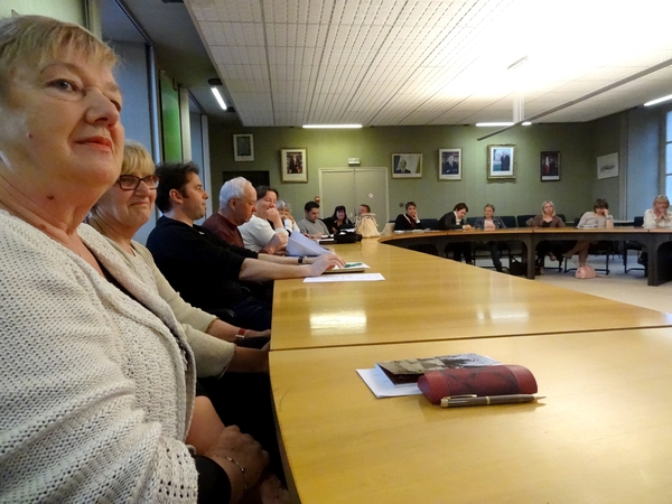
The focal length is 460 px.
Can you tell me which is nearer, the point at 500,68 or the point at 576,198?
the point at 500,68

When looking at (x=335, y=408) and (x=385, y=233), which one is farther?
(x=385, y=233)

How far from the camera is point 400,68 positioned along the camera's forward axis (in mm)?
5910

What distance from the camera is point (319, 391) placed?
79cm

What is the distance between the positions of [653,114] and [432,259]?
9027 millimetres

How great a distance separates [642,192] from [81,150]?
36.8 ft

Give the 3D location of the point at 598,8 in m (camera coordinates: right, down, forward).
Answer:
(2.53, -2.35, 4.40)

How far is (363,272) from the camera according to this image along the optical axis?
92.3 inches

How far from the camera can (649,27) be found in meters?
4.93

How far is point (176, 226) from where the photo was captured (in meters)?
2.18

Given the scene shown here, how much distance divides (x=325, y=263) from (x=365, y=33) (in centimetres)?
341

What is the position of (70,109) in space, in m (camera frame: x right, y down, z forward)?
(-0.45, -0.24, 0.77)

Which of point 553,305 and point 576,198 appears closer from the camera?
point 553,305

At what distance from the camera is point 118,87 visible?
3.01 ft

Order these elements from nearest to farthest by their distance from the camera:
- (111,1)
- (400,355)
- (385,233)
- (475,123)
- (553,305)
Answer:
(400,355)
(553,305)
(111,1)
(385,233)
(475,123)

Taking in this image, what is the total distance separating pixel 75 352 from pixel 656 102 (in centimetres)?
1069

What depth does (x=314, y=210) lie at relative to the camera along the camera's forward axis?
6.39 m

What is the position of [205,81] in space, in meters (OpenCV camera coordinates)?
(-2.05, -2.69, 7.18)

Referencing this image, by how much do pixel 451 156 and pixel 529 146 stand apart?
1.85 m

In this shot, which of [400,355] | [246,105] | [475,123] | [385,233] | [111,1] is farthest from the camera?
[475,123]

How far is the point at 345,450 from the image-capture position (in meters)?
0.60

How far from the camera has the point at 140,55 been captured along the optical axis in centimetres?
556

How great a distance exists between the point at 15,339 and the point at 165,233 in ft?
5.56
